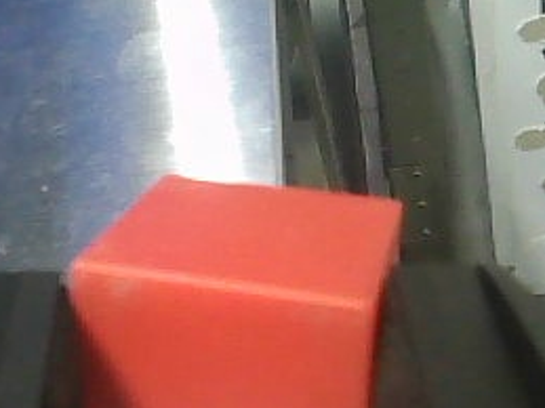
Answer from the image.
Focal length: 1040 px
nearer of point column 196, row 83 and the red block at column 236, row 369	the red block at column 236, row 369
distance camera to point column 516, row 266	1.166m
farther one between point column 232, row 87 and point column 104, row 316	point column 232, row 87
